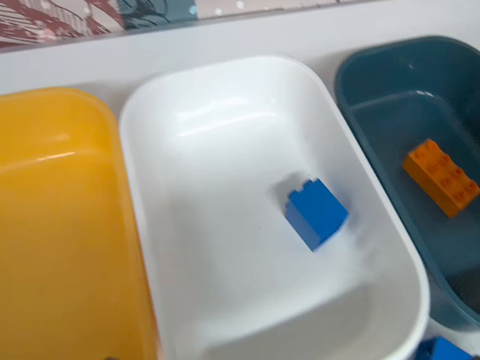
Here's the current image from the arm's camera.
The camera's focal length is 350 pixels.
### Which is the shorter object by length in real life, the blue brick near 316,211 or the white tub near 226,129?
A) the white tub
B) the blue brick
B)

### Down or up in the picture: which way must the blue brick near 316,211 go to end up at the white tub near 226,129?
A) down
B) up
B)

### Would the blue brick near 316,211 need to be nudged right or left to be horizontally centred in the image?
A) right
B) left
B)

